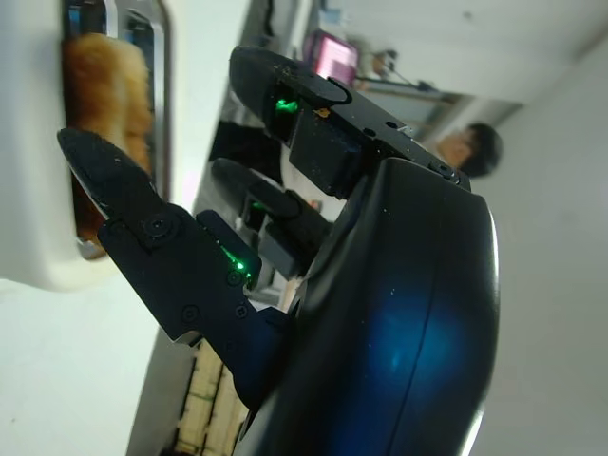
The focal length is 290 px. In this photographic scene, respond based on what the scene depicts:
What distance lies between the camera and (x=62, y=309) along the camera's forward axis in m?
0.33

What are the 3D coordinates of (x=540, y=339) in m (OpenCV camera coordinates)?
(1.955, 0.926, 2.228)

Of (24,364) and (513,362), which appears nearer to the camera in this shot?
(24,364)

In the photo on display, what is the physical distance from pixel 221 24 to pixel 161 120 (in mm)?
480

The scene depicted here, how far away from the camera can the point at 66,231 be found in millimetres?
135

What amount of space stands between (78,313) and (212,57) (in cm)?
48.8

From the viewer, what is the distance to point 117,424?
0.51m

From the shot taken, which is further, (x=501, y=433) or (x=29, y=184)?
(x=501, y=433)

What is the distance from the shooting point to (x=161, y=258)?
0.07 m

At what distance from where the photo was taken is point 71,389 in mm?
371

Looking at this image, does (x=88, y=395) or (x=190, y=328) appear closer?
(x=190, y=328)

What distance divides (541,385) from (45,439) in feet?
9.76

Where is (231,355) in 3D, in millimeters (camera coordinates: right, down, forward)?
(-15, 31, 68)

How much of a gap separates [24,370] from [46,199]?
0.979 ft

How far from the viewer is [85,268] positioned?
5.91 inches

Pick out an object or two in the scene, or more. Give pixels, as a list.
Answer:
- brown toast (107,90)

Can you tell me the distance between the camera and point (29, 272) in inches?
5.10

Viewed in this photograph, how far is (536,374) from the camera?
2157 mm
